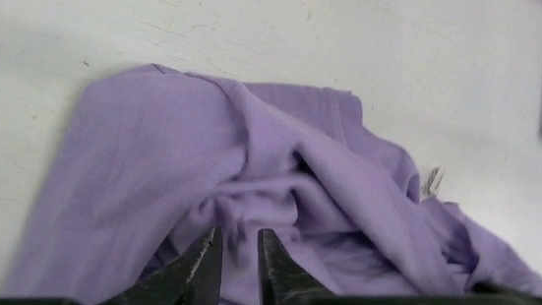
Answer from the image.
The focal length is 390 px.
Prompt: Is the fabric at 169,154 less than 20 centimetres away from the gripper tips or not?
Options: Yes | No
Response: Yes

